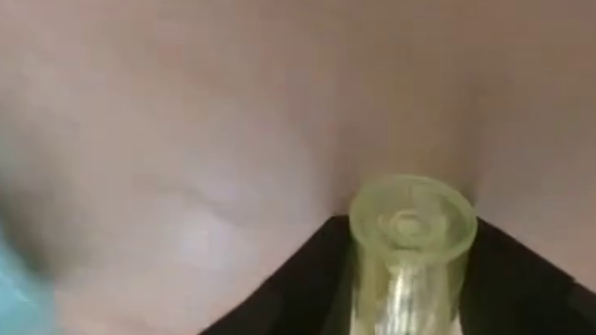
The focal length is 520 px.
- For this image, is the pale yellow-green vial @ (406, 286) less than 80 mm away from the camera? Format: JSON
- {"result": false}
- For this image, is point (558, 238) less than 60 mm away from the camera? Format: JSON
- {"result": false}
- For this image, is point (241, 145) less than 47 mm away from the camera? Format: JSON
- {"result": false}
- For this image, is point (385, 113) less than 200 mm away from the camera? Format: JSON
- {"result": true}
- For this image, is point (545, 31) less than 30 mm away from the camera? Format: JSON
- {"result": false}
- For this image, is point (173, 44) less than 150 mm away from the camera? Format: JSON
- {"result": true}
